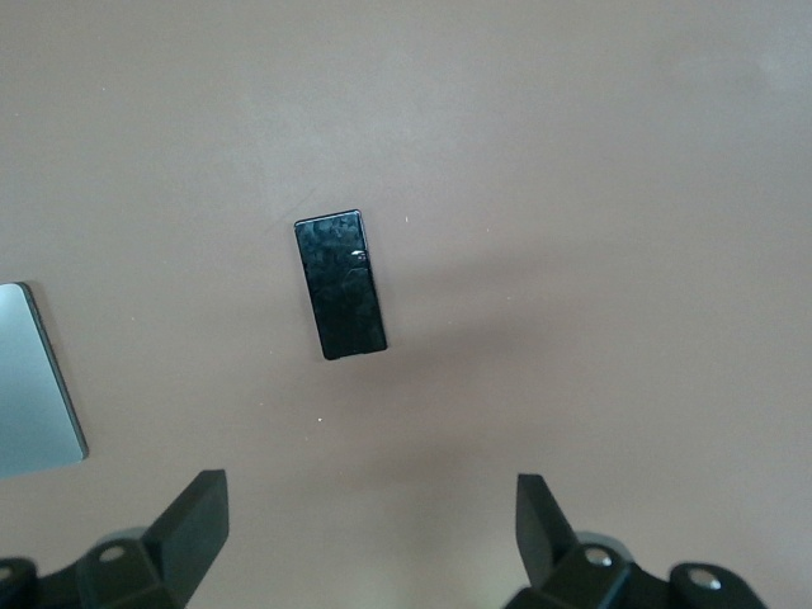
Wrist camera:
Find the depth of the phone @ (331, 240). Use a full sentence. -> Along the camera's viewing axis, the phone @ (331, 240) is 20.8 inches out.
Based on this wrist cam shot, is the phone @ (331, 240) left of where the TCP is now? (Y/N) -> Y
To line the tool tip up with the phone @ (331, 240), do you move up or down in the image? Use a full sentence. -> Pointing the TCP at the phone @ (331, 240) means moving it in the image up.
